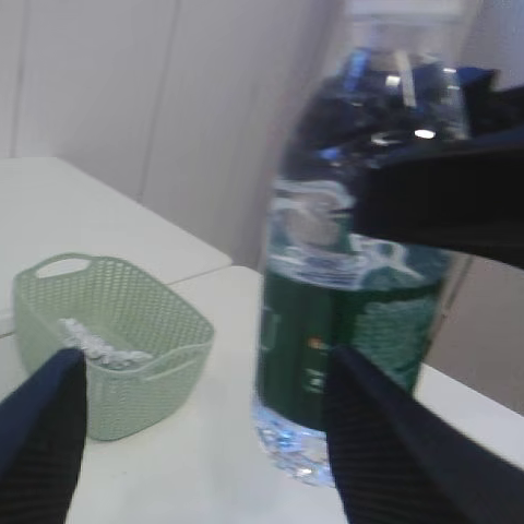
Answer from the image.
Do I correct left or right to get aligned with the bottle at <341, 286>? Answer in a sentence. Answer: The side of the gripper that the bottle at <341, 286> is on is the right.
What distance is the bottle at <341, 286> from the camera at? Answer in a sentence. Answer: The distance from the camera to the bottle at <341, 286> is 16.2 cm.
Tell me the up/down offset of the bottle at <341, 286> relative to the end effector's line of sight in the wrist image. Answer in a sentence. Answer: For the arm to point straight at the bottle at <341, 286>, its up/down shift in the gripper's own frame is 0.3 cm up.
